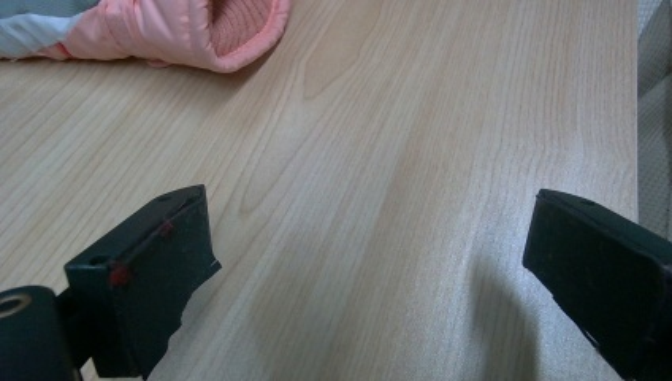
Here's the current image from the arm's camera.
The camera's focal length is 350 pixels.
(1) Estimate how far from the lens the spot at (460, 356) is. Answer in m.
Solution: 0.097
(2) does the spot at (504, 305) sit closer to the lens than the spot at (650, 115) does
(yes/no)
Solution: Yes
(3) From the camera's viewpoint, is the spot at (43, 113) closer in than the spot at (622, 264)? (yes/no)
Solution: No
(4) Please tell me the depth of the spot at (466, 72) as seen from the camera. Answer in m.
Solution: 0.151
